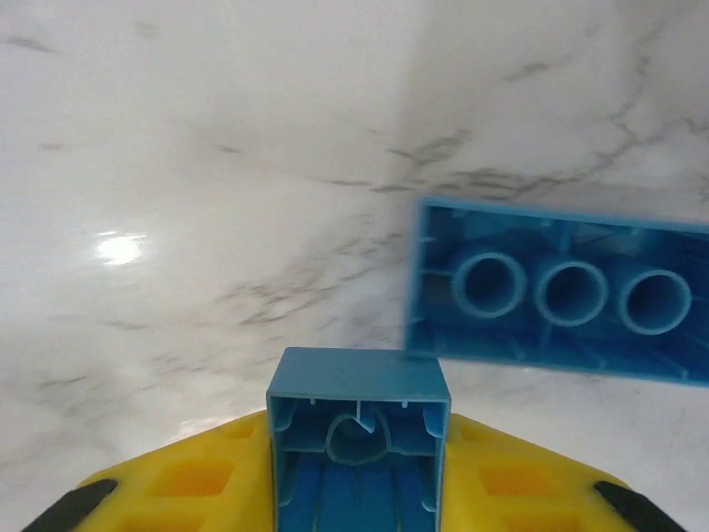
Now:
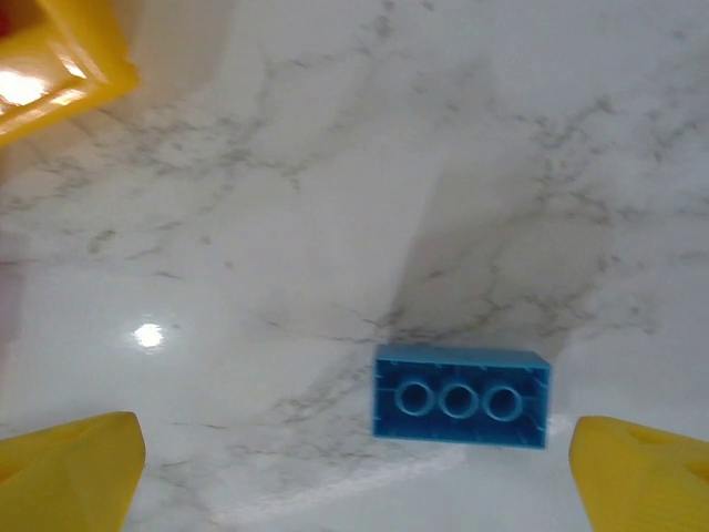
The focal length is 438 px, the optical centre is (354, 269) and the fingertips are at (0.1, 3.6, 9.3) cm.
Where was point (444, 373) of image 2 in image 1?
[540, 249]
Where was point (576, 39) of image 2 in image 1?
out of view
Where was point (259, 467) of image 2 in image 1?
[202, 392]
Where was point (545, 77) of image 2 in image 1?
out of view
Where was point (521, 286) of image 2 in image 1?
[687, 101]
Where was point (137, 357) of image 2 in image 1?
out of view
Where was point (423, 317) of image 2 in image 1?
[497, 150]
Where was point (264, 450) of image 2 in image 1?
[209, 367]
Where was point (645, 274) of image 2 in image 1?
out of view
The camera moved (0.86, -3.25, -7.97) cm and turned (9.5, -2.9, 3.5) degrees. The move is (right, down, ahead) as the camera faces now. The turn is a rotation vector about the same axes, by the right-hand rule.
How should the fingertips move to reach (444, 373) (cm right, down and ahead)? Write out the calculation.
Match in image 1: (540, 249)
Lens distortion: small
With the camera's turn undone = (540, 249) rotated by (-9.5, 2.9, -3.5) degrees = (568, 310)
Disparity in x = 568 − 444 = 124 px
Pixels from centre = 568 − 354 = 214 px
Depth = (focal length × move right − pixels from centre × move ahead) / disparity = (438 × 0.86 − 214 × (-7.97)) / 124 = (376.68 − (-1705.58)) / 124 = 2082.26 / 124 = 16.8 cm
Right of the camera = (x − centre x) × depth / focal length = (444 − 354) × 16.8 / 438 = 3.5 cm
Down from the camera = (y − centre y) × depth / focal length = (373 − 269) × 16.8 / 438 = 4.0 cm
Offset = (right, down, depth) − fingertips = (3.5, 4.0, 16.8) − (0.1, 3.6, 9.3) = (3.4, 0.4, 7.5) cm
Between the fingers? no
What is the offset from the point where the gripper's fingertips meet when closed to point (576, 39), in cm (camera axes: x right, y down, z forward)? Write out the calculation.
Match in image 1: out of view, so can't triangulate
Estimated depth ≈ 16.7 cm
Right of the camera ≈ 8.6 cm
Down from the camera ≈ -8.9 cm
Offset = (right, down, depth) − fingertips = (8.6, -8.9, 16.7) − (0.1, 3.6, 9.3) = (8.5, -12.5, 7.4) cm
Between the fingers? no
